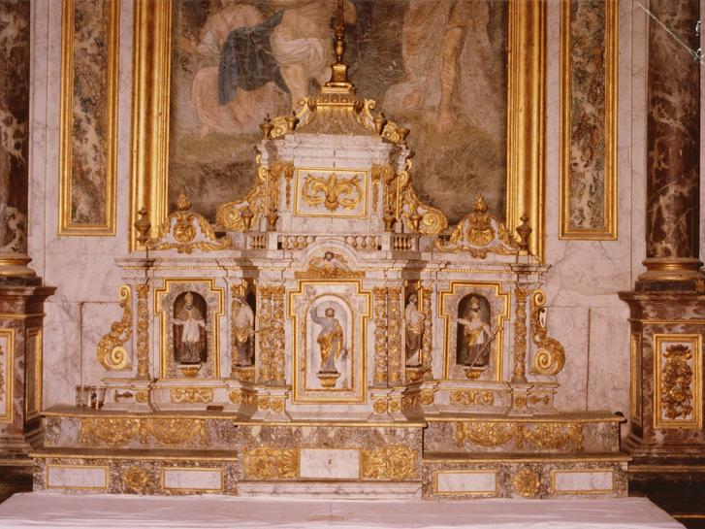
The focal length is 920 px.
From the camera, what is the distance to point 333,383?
7.80 metres

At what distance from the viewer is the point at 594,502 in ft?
24.8

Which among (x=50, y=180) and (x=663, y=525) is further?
(x=50, y=180)

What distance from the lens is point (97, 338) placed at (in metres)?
8.69

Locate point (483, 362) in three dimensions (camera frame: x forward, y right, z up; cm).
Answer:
(840, 120, -90)

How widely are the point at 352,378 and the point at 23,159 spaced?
3.59 metres

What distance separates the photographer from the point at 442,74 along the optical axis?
350 inches

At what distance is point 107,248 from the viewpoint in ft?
28.6

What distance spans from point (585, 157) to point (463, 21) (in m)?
1.77

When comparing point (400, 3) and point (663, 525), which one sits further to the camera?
point (400, 3)

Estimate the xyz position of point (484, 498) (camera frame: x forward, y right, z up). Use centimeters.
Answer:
(769, 110, -196)

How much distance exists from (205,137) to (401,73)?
6.59 ft

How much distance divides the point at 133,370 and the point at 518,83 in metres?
4.54

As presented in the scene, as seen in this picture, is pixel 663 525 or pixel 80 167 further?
pixel 80 167

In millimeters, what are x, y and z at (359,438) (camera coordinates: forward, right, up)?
(7665, 57, -1452)

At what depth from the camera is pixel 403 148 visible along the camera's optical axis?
8.18 meters

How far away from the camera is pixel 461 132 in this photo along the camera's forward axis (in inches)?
350

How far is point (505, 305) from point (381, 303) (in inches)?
50.8

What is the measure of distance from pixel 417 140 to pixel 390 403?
2653 mm

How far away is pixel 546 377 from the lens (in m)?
8.41

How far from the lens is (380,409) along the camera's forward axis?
305 inches
